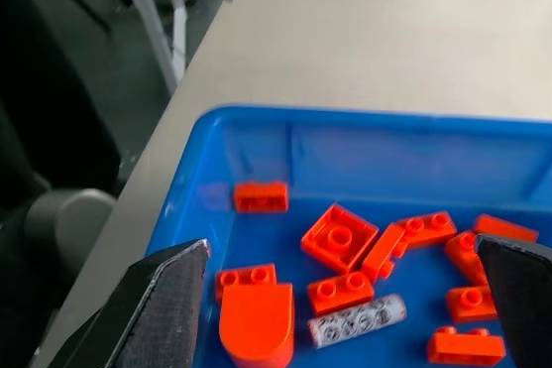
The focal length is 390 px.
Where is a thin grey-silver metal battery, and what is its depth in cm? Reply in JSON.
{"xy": [351, 322], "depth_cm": 18.1}
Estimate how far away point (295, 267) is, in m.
0.21
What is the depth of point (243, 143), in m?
0.21
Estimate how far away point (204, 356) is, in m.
0.18
